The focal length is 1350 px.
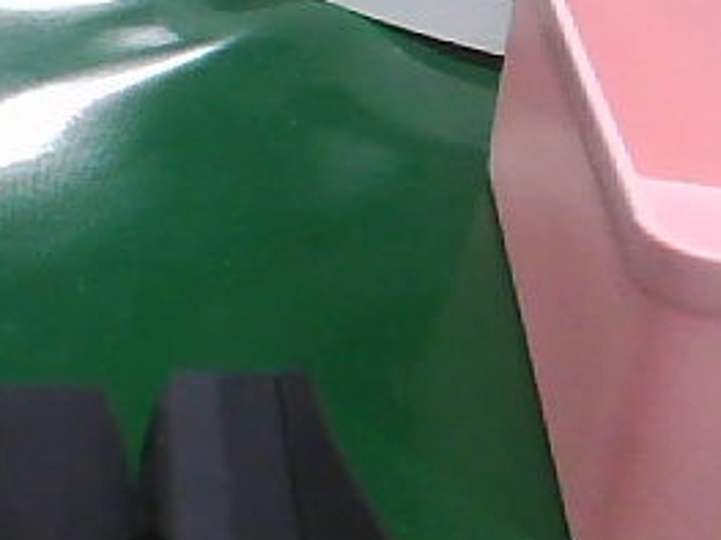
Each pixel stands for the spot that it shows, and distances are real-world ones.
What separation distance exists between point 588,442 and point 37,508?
0.841ft

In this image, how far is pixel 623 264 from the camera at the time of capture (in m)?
0.317

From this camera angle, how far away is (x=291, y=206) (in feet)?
1.576

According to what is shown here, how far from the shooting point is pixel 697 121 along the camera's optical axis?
20.82 inches

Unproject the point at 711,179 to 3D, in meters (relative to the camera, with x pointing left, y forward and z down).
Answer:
(-0.130, 0.540, -0.035)

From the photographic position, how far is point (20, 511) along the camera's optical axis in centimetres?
10.1

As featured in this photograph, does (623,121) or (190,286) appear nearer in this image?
(190,286)

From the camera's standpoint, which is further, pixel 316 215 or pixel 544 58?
pixel 316 215

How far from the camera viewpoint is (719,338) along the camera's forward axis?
0.302 metres

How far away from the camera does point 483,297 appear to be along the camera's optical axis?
45.0 centimetres

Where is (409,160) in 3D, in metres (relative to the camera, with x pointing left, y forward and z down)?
(-0.019, 0.526, -0.042)

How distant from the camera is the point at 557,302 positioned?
1.269 feet

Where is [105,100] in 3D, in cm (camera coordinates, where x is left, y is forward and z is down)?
(10.1, 53.1, -6.7)

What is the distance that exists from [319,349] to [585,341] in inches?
3.44

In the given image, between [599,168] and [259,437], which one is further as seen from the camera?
[599,168]

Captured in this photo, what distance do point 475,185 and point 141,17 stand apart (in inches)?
7.36

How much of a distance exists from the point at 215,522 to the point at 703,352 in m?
0.221

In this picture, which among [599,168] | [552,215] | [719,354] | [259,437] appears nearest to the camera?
[259,437]

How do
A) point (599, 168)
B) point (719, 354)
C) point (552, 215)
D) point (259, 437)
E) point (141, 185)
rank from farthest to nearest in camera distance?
point (141, 185)
point (552, 215)
point (599, 168)
point (719, 354)
point (259, 437)

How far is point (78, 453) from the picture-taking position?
0.358ft

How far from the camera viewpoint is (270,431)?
111 millimetres

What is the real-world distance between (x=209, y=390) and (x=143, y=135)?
16.05 inches

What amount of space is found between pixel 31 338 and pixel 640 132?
255mm
